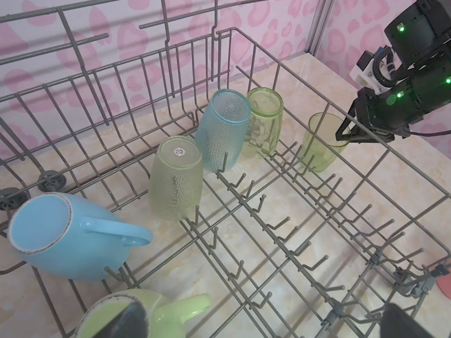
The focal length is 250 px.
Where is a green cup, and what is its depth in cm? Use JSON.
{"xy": [266, 101], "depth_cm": 40.6}
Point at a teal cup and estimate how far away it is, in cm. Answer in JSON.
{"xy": [71, 238], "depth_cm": 23.7}
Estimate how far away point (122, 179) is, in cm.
42.3
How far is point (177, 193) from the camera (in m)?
0.328
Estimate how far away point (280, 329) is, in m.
0.346
